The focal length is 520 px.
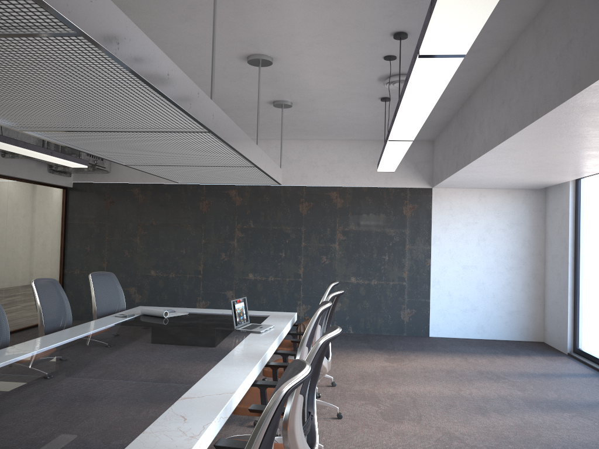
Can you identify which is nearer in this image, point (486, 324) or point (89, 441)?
point (89, 441)

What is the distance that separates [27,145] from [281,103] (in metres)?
2.94

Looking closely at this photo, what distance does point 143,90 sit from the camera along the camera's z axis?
2520 mm

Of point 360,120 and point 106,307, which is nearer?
point 106,307

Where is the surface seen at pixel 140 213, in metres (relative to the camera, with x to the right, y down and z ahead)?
(-2.88, -0.20, 9.42)

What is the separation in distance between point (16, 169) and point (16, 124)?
17.1ft

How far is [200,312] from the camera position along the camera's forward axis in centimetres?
587

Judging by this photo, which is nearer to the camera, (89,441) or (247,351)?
(89,441)

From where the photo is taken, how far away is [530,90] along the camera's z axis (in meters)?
4.02

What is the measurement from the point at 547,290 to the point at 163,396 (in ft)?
24.6

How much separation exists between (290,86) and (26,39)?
4232mm

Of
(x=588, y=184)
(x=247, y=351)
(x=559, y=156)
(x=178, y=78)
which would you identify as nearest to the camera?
(x=178, y=78)

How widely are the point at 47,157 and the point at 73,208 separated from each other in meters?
3.94

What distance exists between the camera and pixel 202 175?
19.6ft

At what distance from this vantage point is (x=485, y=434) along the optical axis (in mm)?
4379

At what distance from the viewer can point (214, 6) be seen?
134 inches

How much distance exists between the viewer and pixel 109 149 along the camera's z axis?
4.35 m

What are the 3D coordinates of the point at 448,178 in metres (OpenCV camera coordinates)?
(2.15, -0.67, 7.46)

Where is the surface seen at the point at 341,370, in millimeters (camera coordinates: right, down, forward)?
(516, 1802, 6403)

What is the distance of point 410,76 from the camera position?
2.69 metres

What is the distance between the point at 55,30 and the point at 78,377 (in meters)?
2.13

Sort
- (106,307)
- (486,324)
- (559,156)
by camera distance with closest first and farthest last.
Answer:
(559,156), (106,307), (486,324)

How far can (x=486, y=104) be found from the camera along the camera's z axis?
5357 millimetres
